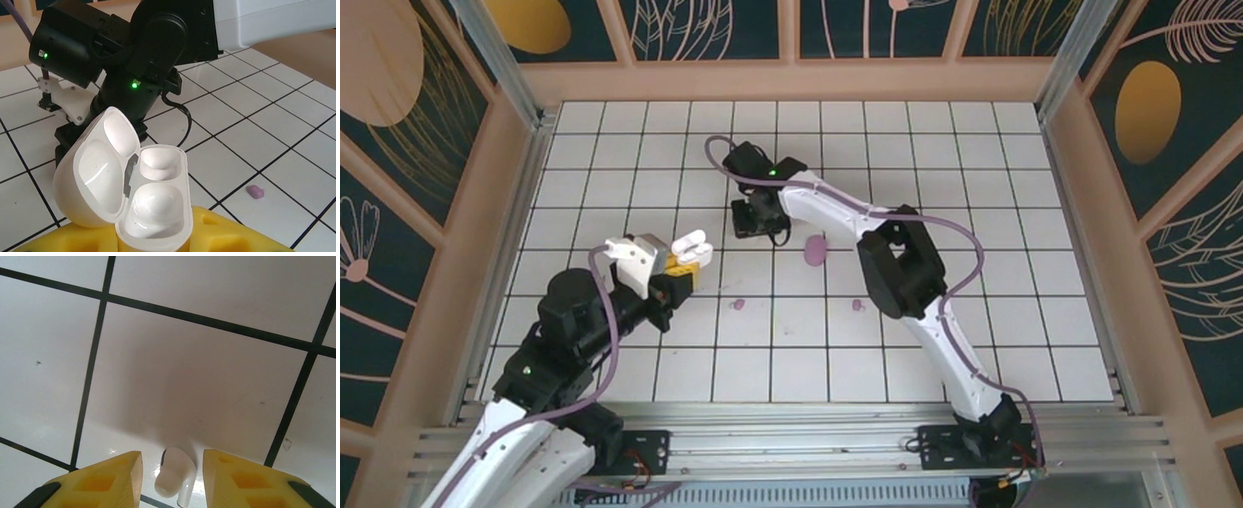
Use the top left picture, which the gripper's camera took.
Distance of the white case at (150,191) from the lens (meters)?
About 0.085m from the camera.
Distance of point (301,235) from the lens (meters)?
About 0.382m from the camera.
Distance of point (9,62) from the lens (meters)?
About 0.577m from the camera.
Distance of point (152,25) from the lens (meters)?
About 0.194m from the camera.
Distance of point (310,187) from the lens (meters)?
About 0.448m from the camera.
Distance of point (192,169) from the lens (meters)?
About 0.439m from the camera.
